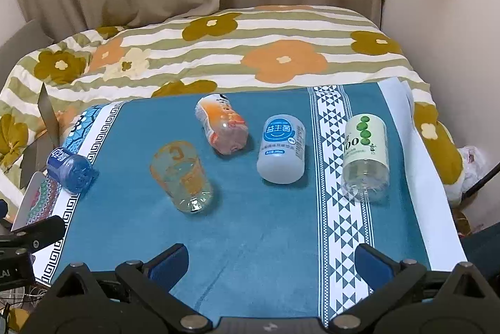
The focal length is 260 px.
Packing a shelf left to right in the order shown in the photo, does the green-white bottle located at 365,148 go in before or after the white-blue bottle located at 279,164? after
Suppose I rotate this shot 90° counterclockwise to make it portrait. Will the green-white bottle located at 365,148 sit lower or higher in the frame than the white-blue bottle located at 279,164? higher
